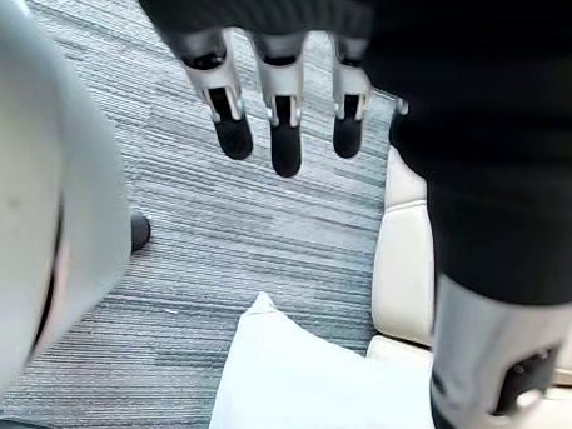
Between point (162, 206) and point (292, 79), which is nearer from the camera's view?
point (292, 79)

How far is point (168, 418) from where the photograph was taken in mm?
530

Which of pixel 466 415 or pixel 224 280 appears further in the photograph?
pixel 224 280

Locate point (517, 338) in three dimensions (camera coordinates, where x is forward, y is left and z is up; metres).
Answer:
(0.065, -0.043, -0.023)

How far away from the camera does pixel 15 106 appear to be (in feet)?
0.322

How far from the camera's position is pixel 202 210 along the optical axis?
583 mm

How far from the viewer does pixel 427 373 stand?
1.090 feet

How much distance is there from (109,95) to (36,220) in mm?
503

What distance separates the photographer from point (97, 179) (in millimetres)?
135

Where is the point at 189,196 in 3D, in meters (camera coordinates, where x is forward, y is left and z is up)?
(0.579, 0.142, 0.026)

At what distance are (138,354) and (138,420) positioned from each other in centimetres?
8.7

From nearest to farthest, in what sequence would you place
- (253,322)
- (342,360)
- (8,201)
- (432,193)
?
1. (432,193)
2. (8,201)
3. (342,360)
4. (253,322)

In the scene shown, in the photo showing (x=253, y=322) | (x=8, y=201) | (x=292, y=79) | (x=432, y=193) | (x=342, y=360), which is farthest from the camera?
(x=253, y=322)

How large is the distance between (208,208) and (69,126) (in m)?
0.471

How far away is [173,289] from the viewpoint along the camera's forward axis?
1.818 ft

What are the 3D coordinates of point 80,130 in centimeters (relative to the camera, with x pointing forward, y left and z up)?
(12.6, 6.3, 2.6)

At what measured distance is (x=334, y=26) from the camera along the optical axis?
0.074m

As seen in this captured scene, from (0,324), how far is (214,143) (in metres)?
0.513

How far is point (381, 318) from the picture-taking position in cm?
58.1

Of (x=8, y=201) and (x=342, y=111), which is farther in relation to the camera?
(x=342, y=111)

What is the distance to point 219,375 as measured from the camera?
56.2cm

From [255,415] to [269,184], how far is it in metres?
0.343

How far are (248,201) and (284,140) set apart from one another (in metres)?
0.440
